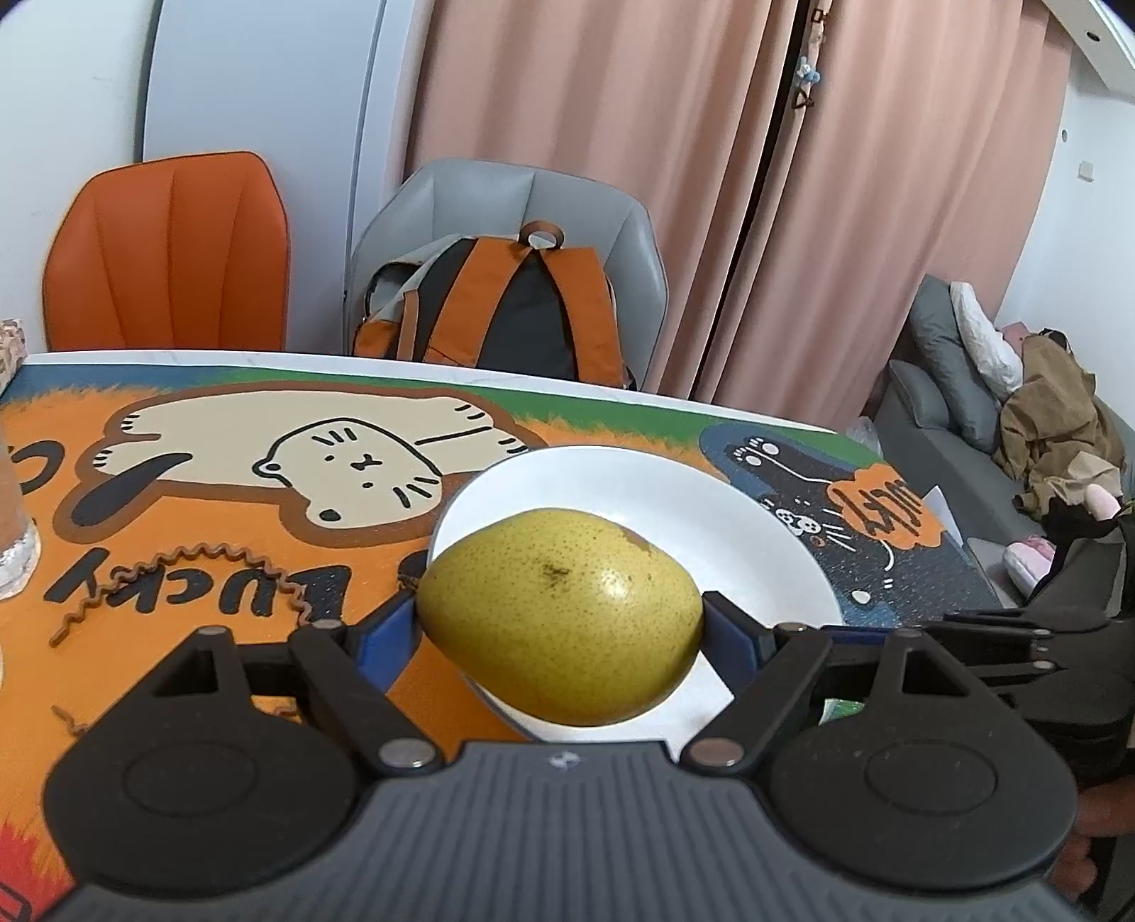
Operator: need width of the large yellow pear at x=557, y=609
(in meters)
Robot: 0.066 meters.
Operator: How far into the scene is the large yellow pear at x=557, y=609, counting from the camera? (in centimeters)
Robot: 11.7 centimeters.
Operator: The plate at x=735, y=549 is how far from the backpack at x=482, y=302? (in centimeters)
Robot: 49.1 centimeters.
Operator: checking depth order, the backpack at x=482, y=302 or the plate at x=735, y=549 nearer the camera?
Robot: The plate.
